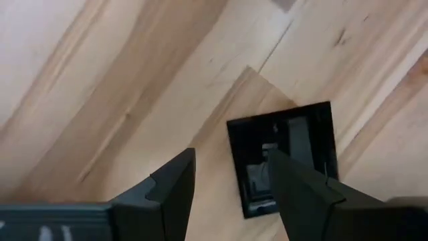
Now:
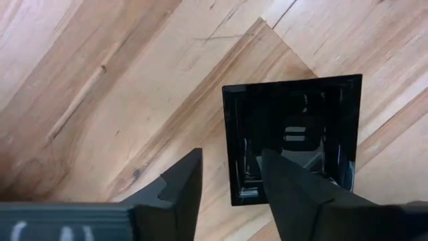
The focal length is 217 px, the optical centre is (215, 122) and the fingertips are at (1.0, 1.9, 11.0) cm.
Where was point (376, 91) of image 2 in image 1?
[343, 112]
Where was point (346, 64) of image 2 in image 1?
[317, 93]
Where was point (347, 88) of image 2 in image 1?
[322, 110]
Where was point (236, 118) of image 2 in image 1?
[239, 145]
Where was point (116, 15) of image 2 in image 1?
[134, 76]
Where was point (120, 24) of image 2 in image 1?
[137, 82]
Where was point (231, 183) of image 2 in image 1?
[243, 199]
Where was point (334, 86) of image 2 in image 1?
[312, 111]
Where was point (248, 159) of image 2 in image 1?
[253, 179]
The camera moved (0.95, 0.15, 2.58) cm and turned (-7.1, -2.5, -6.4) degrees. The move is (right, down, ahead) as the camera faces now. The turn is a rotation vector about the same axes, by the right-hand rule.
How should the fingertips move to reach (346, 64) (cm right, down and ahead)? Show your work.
Same point in image 1: (317, 93)
Lens distortion: small
With the camera's turn undone = (317, 93) rotated by (7.1, 2.5, 6.4) degrees = (335, 77)
Shift in y = 77 − 64 = 13 px
Pixels from centre = 77 − 122 = -45 px
Depth = (focal length × move down − pixels from centre × move ahead) / shift = (217 × 0.15 − (-45) × 2.58) / 13 = (32.55 − (-116.1)) / 13 = 148.65 / 13 = 11.4 cm
Right of the camera = (x − centre x) × depth / focal length = (346 − 215) × 11.4 / 217 = 6.9 cm
Down from the camera = (y − centre y) × depth / focal length = (64 − 122) × 11.4 / 217 = -3.0 cm
Offset = (right, down, depth) − fingertips = (6.9, -3.0, 11.4) − (1.0, 1.9, 11.0) = (5.9, -4.9, 0.4) cm
If I closed now, would that point be between the fingertips? no
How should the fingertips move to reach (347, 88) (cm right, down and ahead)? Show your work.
Same point in image 1: (322, 110)
Lens distortion: small
With the camera's turn undone = (322, 110) rotated by (7.1, 2.5, 6.4) degrees = (338, 95)
Shift in x = 338 − 347 = -9 px, too small to triangulate
Depth ≈ 9.7 cm
Right of the camera = (x − centre x) × depth / focal length = (347 − 215) × 9.7 / 217 = 5.9 cm
Down from the camera = (y − centre y) × depth / focal length = (88 − 122) × 9.7 / 217 = -1.5 cm
Offset = (right, down, depth) − fingertips = (5.9, -1.5, 9.7) − (1.0, 1.9, 11.0) = (4.9, -3.4, -1.3) cm
If I closed now, would that point be between the fingertips? no
